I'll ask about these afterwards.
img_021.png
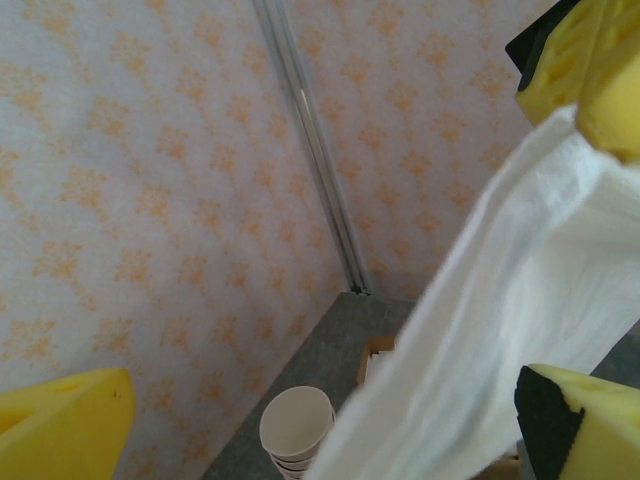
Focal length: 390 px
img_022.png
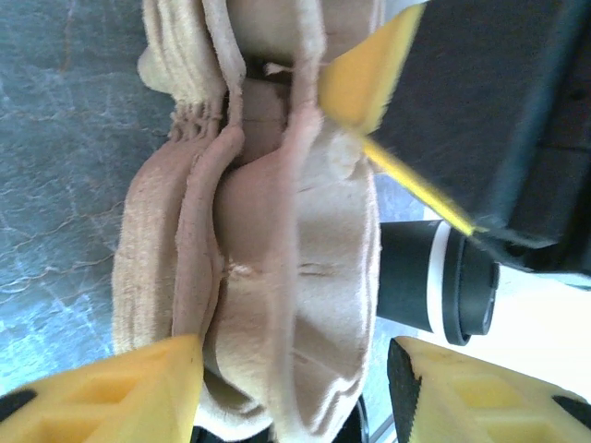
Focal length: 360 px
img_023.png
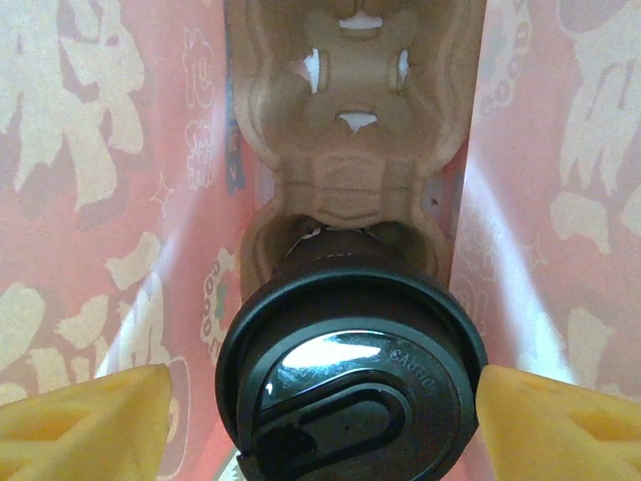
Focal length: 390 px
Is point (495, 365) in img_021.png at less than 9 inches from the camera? Yes.
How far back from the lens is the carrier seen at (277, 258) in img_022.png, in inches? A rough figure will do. Approximately 3 inches.
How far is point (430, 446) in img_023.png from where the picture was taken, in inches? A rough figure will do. Approximately 4 inches.
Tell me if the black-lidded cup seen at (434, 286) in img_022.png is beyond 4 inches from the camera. Yes.
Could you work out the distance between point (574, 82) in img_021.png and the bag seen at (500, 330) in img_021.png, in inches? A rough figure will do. Approximately 3 inches.
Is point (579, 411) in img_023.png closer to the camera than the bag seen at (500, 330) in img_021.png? Yes.
